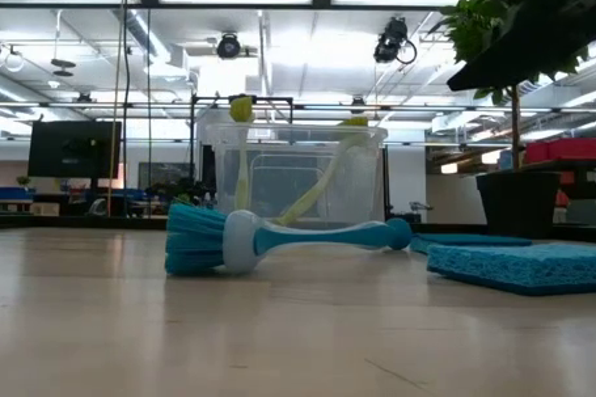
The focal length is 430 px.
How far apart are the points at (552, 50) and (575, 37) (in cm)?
2.0
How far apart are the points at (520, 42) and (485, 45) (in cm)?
4.6
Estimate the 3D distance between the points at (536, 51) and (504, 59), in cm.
2.5
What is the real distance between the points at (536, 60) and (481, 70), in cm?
4.2
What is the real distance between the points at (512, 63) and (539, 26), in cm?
3.3
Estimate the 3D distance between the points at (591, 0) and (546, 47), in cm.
5.4
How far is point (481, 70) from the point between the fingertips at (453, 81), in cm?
2.5
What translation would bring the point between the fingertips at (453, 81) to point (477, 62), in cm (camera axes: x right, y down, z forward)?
1.4, -1.4, -1.6
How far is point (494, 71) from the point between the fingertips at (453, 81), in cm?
3.3
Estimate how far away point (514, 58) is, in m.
0.366
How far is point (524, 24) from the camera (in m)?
0.359
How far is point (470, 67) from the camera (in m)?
0.374
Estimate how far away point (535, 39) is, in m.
0.358
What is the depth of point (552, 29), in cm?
34.5
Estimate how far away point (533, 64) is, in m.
0.358
